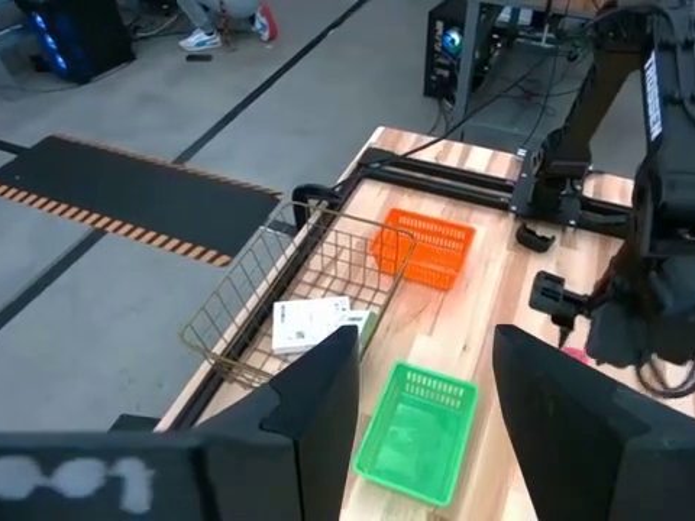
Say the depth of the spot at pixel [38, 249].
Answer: It's 2048mm away.
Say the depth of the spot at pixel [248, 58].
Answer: It's 3270mm away.
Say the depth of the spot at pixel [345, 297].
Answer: It's 733mm away.
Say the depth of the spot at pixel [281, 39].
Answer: It's 3460mm away.
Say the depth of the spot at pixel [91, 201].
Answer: It's 2262mm away.
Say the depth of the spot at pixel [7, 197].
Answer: It's 2299mm away.
